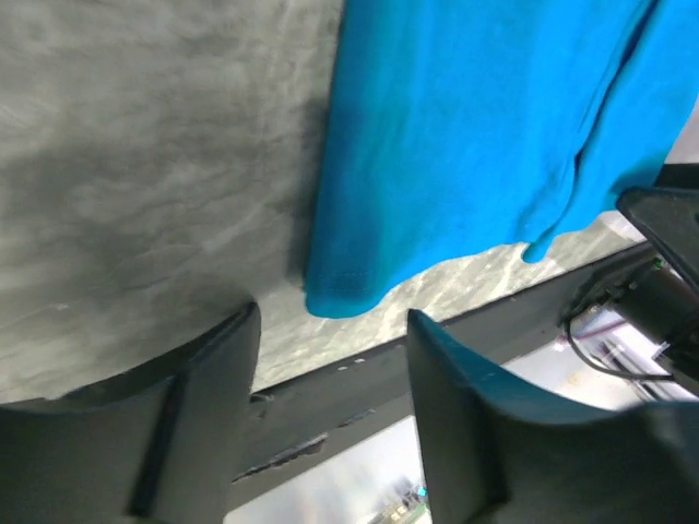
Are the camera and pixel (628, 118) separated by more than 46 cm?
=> no
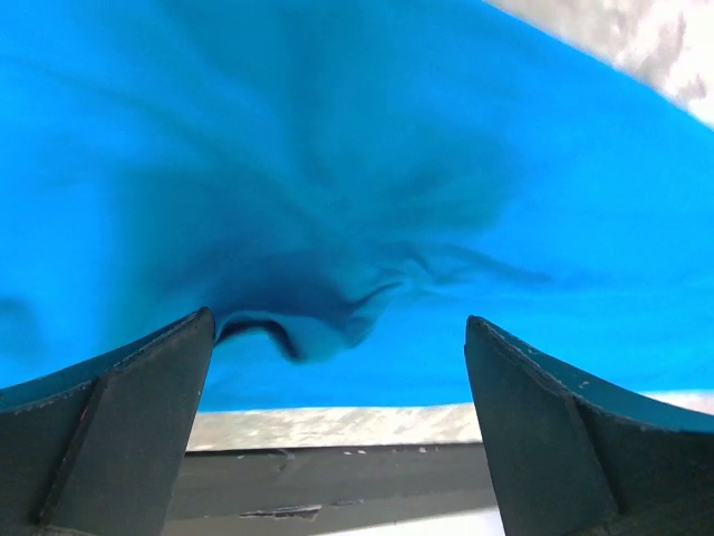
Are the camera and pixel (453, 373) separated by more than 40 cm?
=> no
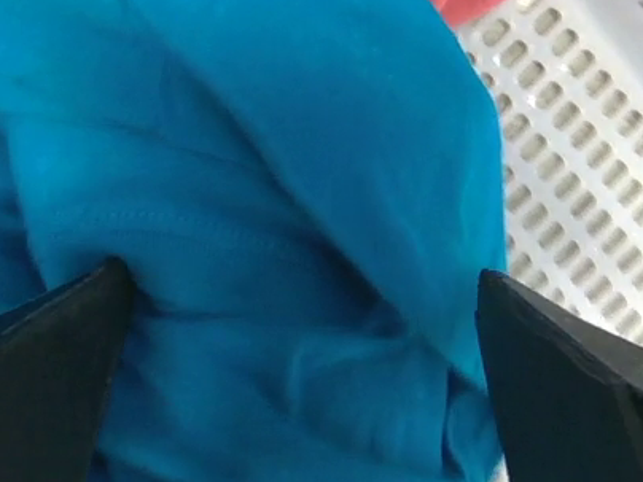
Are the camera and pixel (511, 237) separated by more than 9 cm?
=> yes
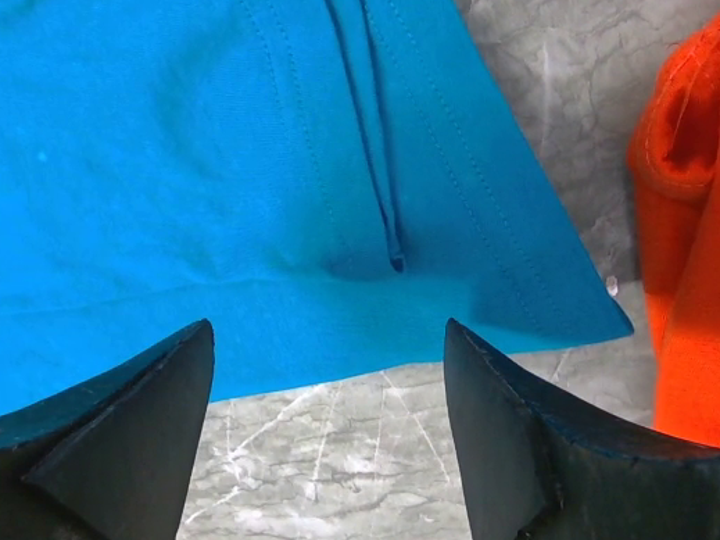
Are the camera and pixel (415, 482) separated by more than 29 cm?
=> no
